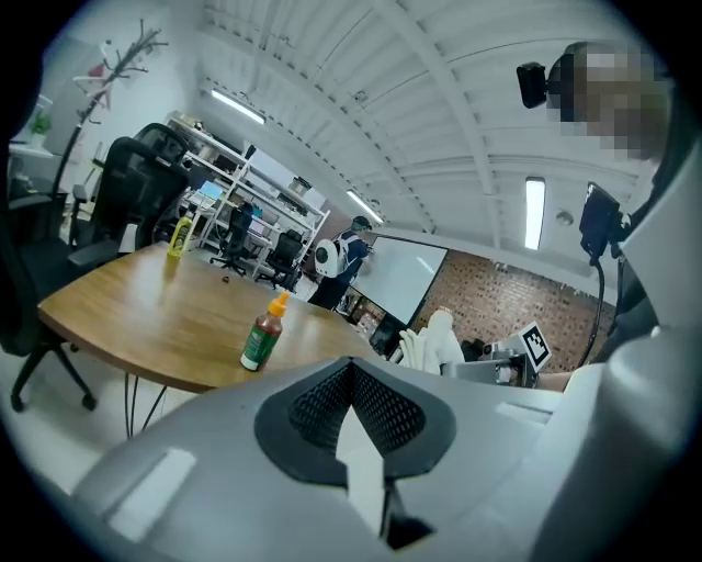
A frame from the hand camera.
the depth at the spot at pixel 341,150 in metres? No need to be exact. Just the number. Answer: 2.8
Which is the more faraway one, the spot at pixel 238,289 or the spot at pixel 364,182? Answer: spot at pixel 364,182
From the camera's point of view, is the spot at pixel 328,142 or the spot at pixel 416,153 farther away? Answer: spot at pixel 328,142
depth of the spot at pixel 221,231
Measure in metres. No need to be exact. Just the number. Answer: 2.8
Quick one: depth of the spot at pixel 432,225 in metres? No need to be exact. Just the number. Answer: 3.6
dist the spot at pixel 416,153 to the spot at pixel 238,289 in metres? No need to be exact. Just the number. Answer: 2.7
